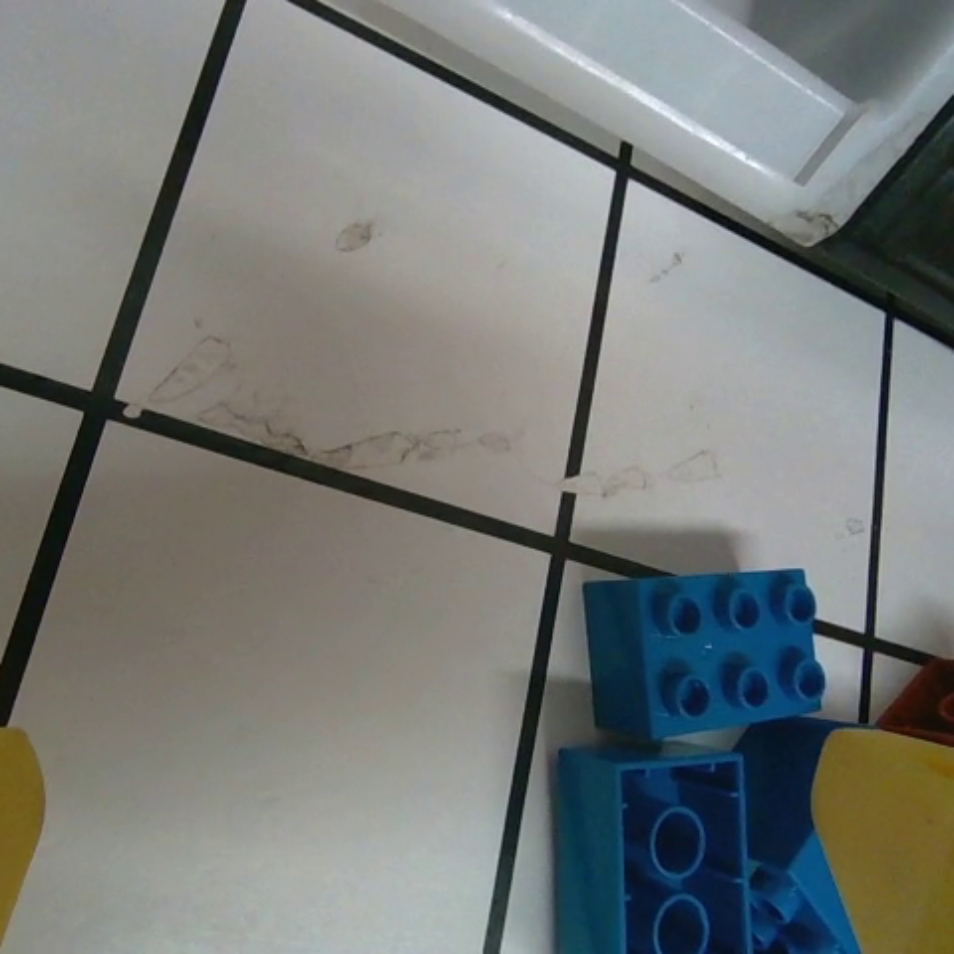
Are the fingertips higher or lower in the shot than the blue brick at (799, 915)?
higher
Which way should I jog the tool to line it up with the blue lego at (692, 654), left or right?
right
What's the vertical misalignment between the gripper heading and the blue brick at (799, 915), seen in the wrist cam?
72 mm down
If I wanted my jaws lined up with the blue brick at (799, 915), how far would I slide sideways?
74 mm to the right
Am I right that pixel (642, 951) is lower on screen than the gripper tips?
yes
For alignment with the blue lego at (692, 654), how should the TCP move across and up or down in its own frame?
56 mm to the right; 31 mm down
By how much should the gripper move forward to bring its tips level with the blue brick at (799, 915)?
around 31 mm
